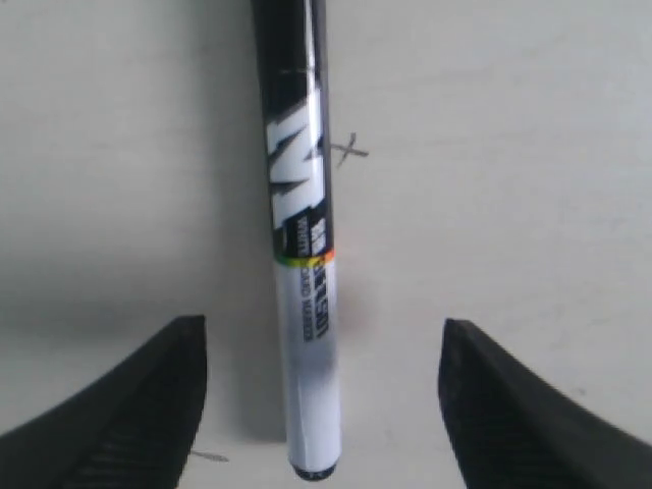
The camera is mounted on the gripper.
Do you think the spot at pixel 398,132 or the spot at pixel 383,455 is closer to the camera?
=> spot at pixel 398,132
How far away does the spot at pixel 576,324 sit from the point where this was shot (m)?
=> 0.144
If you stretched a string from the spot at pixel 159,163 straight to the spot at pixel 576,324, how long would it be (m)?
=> 0.121
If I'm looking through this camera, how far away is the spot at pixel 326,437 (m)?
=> 0.135
